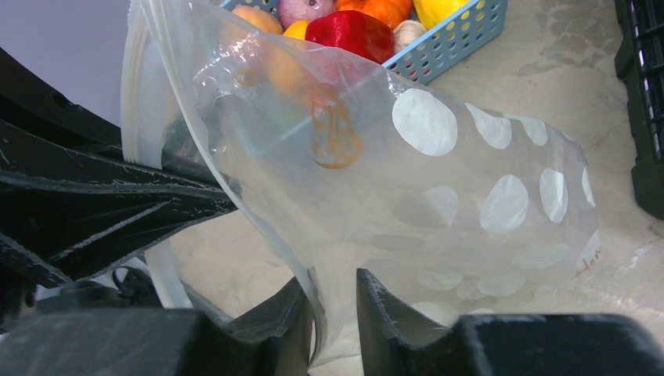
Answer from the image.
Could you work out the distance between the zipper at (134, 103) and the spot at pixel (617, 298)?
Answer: 35.2 centimeters
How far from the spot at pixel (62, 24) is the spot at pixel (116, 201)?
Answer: 49.4 centimeters
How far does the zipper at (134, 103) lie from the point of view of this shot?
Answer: 12.6 centimeters
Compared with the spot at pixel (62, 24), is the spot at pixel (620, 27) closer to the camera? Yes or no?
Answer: yes
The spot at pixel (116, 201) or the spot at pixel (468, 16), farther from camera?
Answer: the spot at pixel (468, 16)
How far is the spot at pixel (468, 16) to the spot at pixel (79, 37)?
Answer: 52.4 centimeters
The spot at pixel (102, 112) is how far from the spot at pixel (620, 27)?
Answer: 67.9 centimeters
